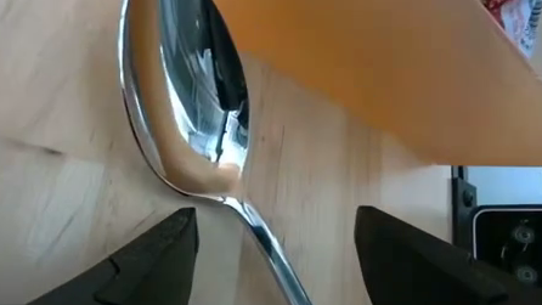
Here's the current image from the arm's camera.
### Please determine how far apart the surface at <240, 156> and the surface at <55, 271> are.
Roughly 0.049 meters

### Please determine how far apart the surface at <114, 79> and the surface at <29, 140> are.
Roughly 0.024 meters

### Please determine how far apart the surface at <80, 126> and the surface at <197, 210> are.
Roughly 0.037 meters

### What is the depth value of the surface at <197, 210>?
Roughly 0.105 meters

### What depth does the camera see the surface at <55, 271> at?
Roughly 0.079 meters

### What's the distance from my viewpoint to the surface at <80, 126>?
Roughly 0.086 meters

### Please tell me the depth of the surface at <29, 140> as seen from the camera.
Roughly 0.078 meters

